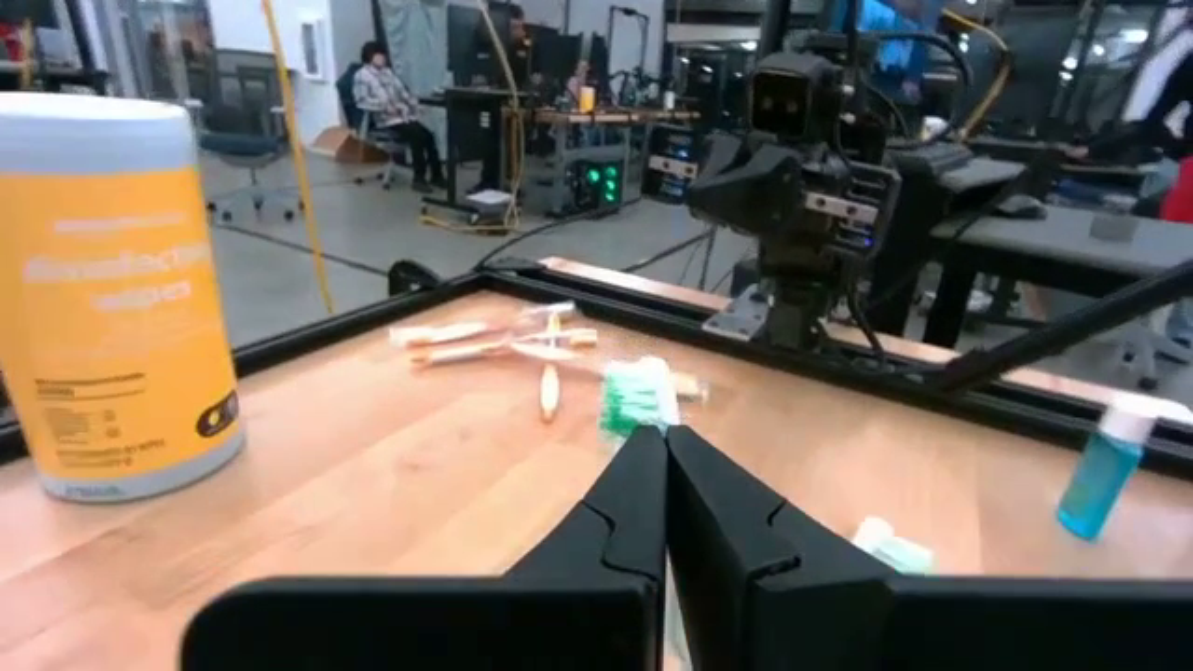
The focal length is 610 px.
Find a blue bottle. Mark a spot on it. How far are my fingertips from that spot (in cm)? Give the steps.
Where the fingertips would meet: at (657, 446), depth ≈ 11.0 cm
Blue bottle: at (1111, 455), depth ≈ 37.0 cm
Forward = object depth - fingertip depth = 37.0 - 11.0 = 26.0 cm
Right of the fingertips ≈ 30.6 cm
Down from the fingertips ≈ 5.2 cm
Total distance = sqrt(forward^2 + right^2 + down^2) = sqrt(26.0^2 + 30.6^2 + 5.2^2) = 40.5 cm
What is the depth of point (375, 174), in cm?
558.2
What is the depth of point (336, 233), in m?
4.088
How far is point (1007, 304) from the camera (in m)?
3.109
